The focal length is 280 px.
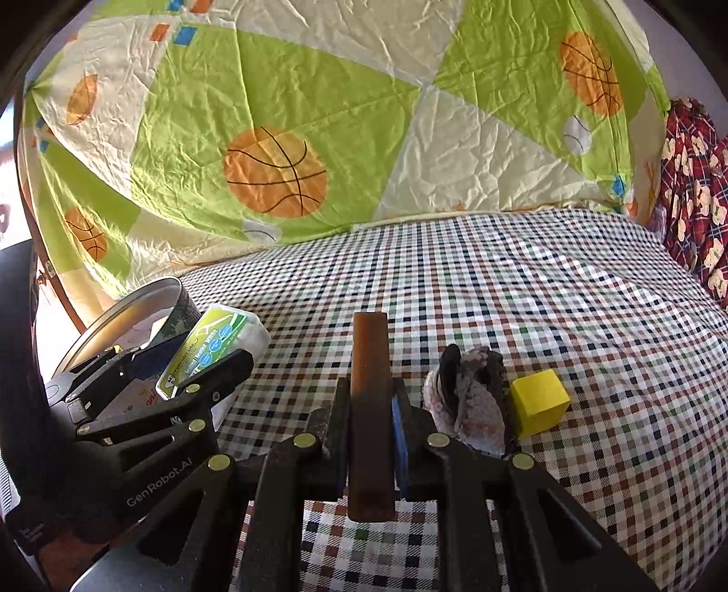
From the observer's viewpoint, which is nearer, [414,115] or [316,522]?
[316,522]

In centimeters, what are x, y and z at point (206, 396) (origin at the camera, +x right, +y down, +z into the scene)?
(-7.6, 3.9, 11.2)

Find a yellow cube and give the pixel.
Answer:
(539, 401)

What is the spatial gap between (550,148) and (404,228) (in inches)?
11.07

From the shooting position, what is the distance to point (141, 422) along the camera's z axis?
0.273 feet

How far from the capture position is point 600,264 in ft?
0.792

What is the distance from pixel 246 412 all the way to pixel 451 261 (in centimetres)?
26.3

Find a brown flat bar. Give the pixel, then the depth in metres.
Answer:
(370, 360), 0.116 metres

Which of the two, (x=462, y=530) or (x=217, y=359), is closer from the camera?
(x=462, y=530)

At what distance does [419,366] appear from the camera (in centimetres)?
19.8

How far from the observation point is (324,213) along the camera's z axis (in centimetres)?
41.0

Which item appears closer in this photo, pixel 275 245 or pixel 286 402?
pixel 286 402

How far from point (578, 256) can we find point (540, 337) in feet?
0.549

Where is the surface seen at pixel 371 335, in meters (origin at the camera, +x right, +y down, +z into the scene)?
(0.002, 0.010, 0.124)

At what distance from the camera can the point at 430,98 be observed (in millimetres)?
291

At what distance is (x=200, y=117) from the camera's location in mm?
289

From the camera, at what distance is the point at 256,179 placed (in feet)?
1.195

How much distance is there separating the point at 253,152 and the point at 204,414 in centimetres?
37.6

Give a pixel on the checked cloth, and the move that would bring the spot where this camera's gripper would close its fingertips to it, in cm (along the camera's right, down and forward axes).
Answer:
[546,296], offset (16.8, -5.3, 9.6)

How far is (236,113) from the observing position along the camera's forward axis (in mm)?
295

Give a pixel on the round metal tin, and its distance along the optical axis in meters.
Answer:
(137,305), 0.319 meters

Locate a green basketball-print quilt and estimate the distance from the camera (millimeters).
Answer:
(273, 178), 365 millimeters
